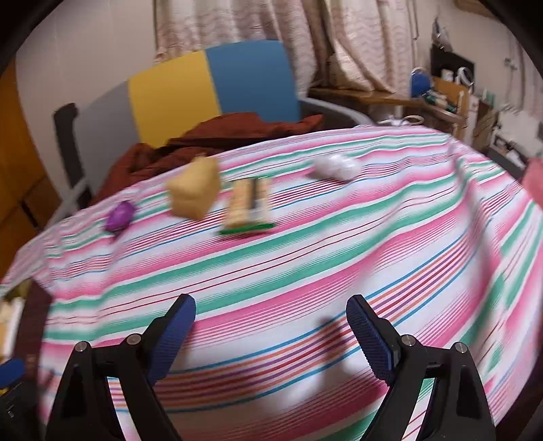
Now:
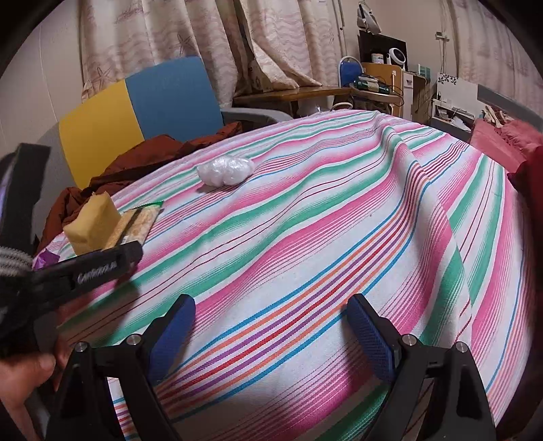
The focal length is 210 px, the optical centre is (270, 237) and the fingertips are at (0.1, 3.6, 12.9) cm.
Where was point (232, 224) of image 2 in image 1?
[352, 215]
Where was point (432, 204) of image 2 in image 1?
[491, 233]
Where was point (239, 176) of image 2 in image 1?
[350, 174]
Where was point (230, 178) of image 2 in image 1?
[342, 174]
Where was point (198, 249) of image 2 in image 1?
[325, 229]
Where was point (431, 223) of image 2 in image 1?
[489, 247]
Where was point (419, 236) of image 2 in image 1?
[481, 255]
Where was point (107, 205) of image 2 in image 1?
[215, 169]
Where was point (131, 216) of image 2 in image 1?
[248, 184]
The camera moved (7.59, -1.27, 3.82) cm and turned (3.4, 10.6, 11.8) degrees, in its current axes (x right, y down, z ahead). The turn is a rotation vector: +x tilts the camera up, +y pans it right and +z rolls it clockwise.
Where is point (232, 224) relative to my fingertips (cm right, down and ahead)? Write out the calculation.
In image 1: (352, 215)
Lens distortion: too large to triangulate
Estimated depth ≈ 19.1 cm
Right of the camera = (x - centre x) · depth / focal length = (232 - 270) · 19.1 / 210 = -3.5 cm
Down from the camera = (y - centre y) · depth / focal length = (224 - 237) · 19.1 / 210 = -1.2 cm
Offset = (right, down, depth) - fingertips = (-3.5, -1.2, 19.1) - (0.1, 3.6, 12.9) = (-3.6, -4.8, 6.2) cm
Between the fingers? no
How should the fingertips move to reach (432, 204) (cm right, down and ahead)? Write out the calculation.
In image 1: (491, 233)
Lens distortion: too large to triangulate
Estimated depth ≈ 12.7 cm
Right of the camera ≈ 12.8 cm
Down from the camera ≈ -2.6 cm
Offset = (right, down, depth) - fingertips = (12.8, -2.6, 12.7) - (0.1, 3.6, 12.9) = (12.7, -6.2, -0.2) cm
Between the fingers? no
